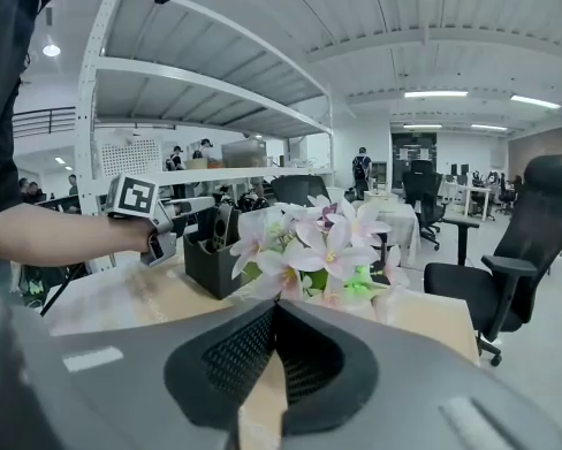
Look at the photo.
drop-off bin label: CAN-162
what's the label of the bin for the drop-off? the drop-off bin label is CAN-162.
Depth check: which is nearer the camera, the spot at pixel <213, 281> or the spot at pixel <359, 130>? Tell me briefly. The spot at pixel <213, 281> is closer.
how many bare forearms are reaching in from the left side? there's one bare forearm reaching in from the left.
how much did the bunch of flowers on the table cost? i can't tell what the flowers cost just from the photo.
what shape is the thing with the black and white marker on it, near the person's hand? like a cube
